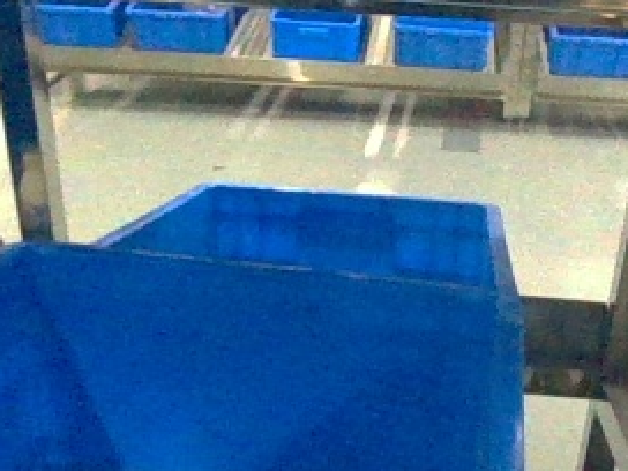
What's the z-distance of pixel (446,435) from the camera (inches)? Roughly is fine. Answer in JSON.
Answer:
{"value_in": 23}
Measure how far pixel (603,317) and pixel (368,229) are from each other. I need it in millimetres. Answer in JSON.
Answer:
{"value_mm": 267}
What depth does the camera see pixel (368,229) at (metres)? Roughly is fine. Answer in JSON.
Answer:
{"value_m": 1.02}
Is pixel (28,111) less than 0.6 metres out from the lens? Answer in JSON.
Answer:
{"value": false}
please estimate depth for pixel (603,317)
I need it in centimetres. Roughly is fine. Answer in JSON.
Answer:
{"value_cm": 93}
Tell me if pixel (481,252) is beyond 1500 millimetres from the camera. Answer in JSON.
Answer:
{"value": false}
